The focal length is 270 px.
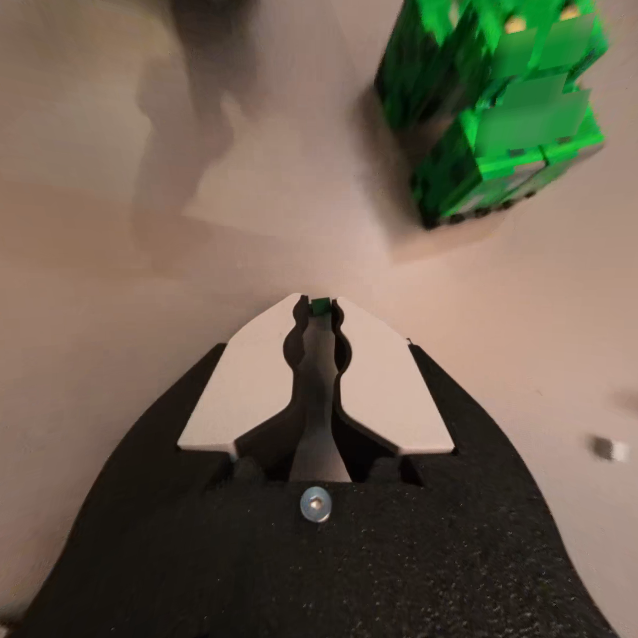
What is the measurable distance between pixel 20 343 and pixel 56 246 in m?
0.051

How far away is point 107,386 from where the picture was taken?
13.3 centimetres

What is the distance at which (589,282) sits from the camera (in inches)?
6.75

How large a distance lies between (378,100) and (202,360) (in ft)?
0.606

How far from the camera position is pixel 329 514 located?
0.159 ft

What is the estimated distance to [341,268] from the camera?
15.4 cm

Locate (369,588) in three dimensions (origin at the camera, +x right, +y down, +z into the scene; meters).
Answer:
(0.008, 0.040, 0.040)

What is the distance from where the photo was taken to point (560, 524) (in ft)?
0.496

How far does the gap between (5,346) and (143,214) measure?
0.299 feet

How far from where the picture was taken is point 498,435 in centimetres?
6.6

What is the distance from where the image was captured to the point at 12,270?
0.437ft

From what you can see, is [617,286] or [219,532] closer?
[219,532]

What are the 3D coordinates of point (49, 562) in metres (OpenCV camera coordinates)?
(-0.123, 0.111, 0.122)

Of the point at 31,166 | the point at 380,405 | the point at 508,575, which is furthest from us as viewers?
the point at 31,166

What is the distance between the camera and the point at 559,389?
6.34 inches

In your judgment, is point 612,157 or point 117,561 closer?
point 117,561

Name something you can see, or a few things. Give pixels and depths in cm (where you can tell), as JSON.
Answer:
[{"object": "small green brick", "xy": [319, 306], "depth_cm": 14.5}, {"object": "green brick structure", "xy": [490, 114]}, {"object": "table", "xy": [103, 310], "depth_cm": 13.7}]

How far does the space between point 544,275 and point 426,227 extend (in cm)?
8.2
